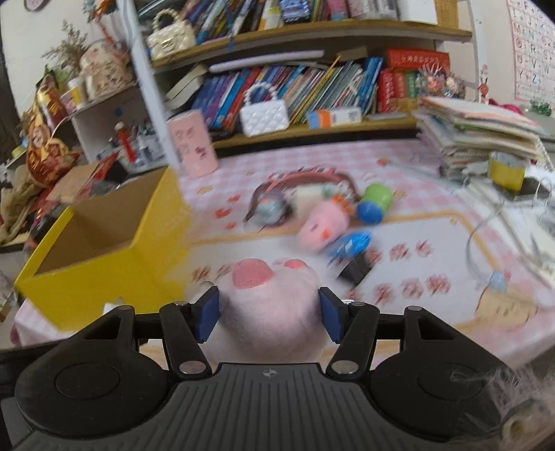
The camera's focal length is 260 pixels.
Do you think point [386, 210] or point [261, 345] is closer to the camera?
Point [261, 345] is closer to the camera.
What's the depth of point [468, 211] in this frame?
Its depth is about 0.339 m.
Can you tell if point [393, 330] is more than 0.06 m away from the camera? (yes/no)
Yes
What's the distance to point [433, 247] from the camera position?
0.303 m.
Report the depth value at point [457, 136].
The camera is 0.390 m from point [457, 136].
Estimate the camera's range to point [141, 200].
Maybe 0.442 m.
